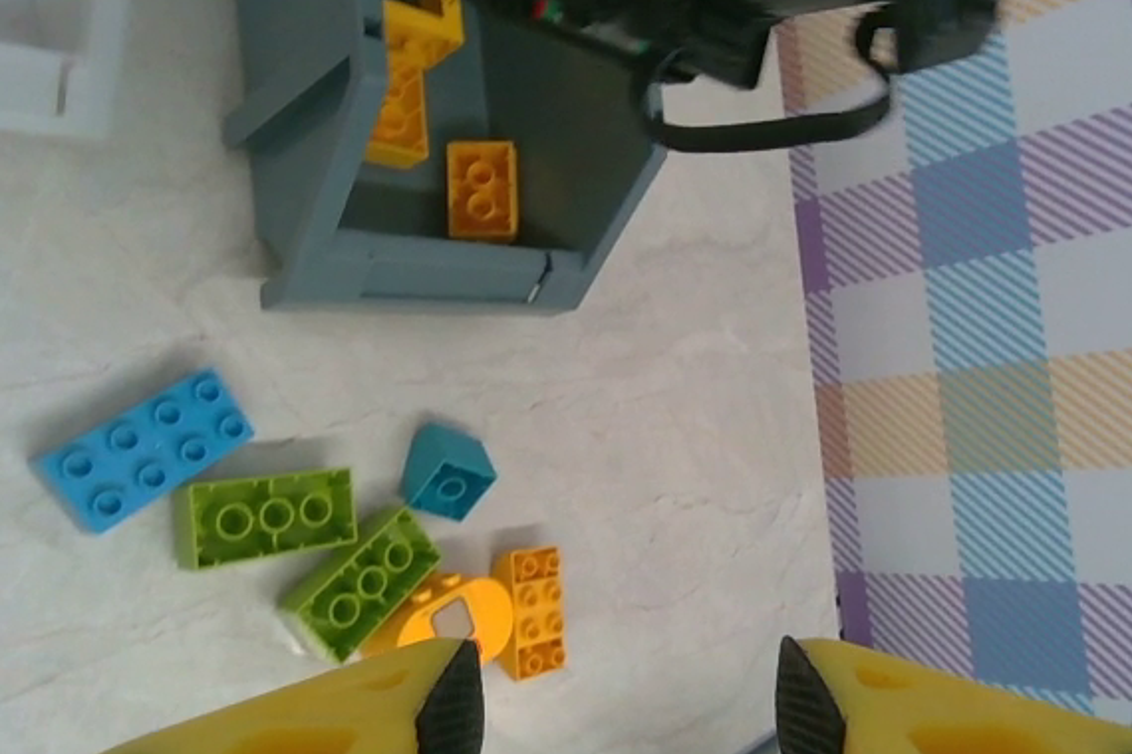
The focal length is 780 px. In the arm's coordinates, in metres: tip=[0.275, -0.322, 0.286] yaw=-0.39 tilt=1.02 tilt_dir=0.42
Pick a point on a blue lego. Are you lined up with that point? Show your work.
Blue lego: at (108, 473)
Where the gripper would land if lowered vertically: (49, 600)
Gap right in the image ≈ 0.006 m
Gap up in the image ≈ 0.043 m
Image right, in the arm's axes = (cos(yaw), sin(yaw)) = (cos(-0.39), sin(-0.39)) = (0.925, -0.380)
Image up, in the arm's axes = (-sin(yaw), cos(yaw)) = (0.380, 0.925)
Move = gap right × image right + gap up × image up = 0.006 × (0.925, -0.380) + 0.043 × (0.380, 0.925) = (0.022, 0.037) m
Target = tip + move = (0.275, -0.322) + (0.022, 0.037) = (0.297, -0.285) m
Length of the move = √(0.022² + 0.037²) = 0.043 m
Lined up (within 0.02 m)? 0.043 ≥ 0.02, so no
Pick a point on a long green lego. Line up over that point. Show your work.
Long green lego: at (364, 582)
Where the gripper would land if lowered vertically: (49, 600)
Gap right in the image ≈ 0.110 m
Gap up in the image ≈ 0.004 m
Image right, in the arm's axes = (cos(yaw), sin(yaw)) = (cos(-0.39), sin(-0.39)) = (0.925, -0.380)
Image up, in the arm's axes = (-sin(yaw), cos(yaw)) = (0.380, 0.925)
Move = gap right × image right + gap up × image up = 0.110 × (0.925, -0.380) + 0.004 × (0.380, 0.925) = (0.103, -0.038) m
Target = tip + move = (0.275, -0.322) + (0.103, -0.038) = (0.378, -0.360) m
Length of the move = √(0.103² + (-0.038)²) = 0.110 m
Already lined up (within 0.02 m)? 0.110 ≥ 0.02, so no
